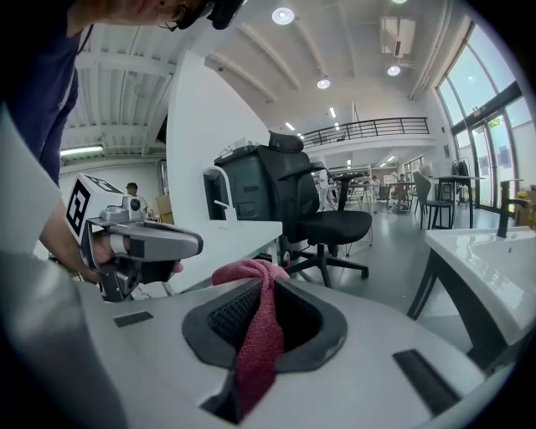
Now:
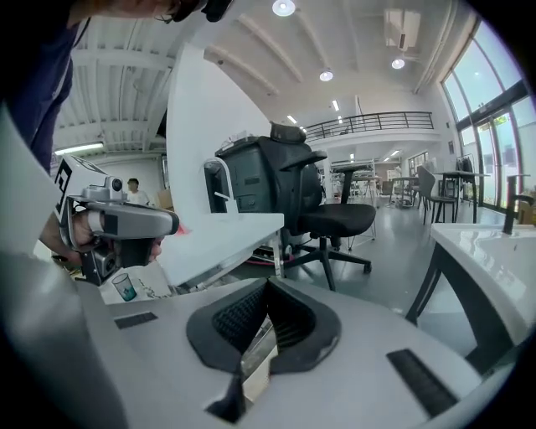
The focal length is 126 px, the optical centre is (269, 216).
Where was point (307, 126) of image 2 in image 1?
[305, 133]
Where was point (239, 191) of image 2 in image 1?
[238, 198]
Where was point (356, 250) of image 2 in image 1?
[353, 255]
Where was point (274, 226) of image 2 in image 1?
[273, 234]
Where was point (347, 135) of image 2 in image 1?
[344, 141]
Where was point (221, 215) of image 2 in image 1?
[220, 222]
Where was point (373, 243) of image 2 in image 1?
[370, 248]
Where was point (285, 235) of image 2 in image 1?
[283, 242]
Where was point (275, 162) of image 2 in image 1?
[273, 170]
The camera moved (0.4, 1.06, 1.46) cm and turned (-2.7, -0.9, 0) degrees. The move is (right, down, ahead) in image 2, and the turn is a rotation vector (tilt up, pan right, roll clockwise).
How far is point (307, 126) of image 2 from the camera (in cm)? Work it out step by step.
In image 1: (305, 133)
Lens distortion: too large to triangulate
Estimated depth ≈ 523.8 cm
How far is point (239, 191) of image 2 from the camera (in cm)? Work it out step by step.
In image 1: (238, 198)
Lens distortion: small
Corrected for the turn = (238, 198) rotated by (2.7, 0.9, 0) degrees = (240, 192)
Disparity in x = 240 - 239 = 1 px, too small to triangulate
Estimated depth ≈ 98.2 cm
